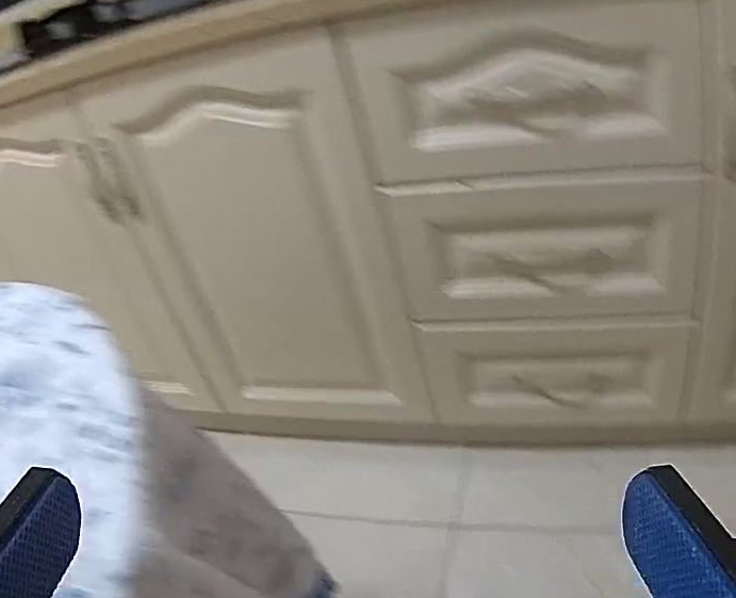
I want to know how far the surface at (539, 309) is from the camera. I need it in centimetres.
I'd say 89.8 centimetres.
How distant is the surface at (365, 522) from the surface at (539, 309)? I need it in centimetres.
Just about 47.8 centimetres.
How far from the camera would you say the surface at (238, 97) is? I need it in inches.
Its depth is about 31.0 inches.
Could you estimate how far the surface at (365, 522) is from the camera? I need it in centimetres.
108.4 centimetres, roughly.
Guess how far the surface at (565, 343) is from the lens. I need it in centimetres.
Its depth is about 92.9 centimetres.
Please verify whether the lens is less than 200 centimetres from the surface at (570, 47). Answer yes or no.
Yes.
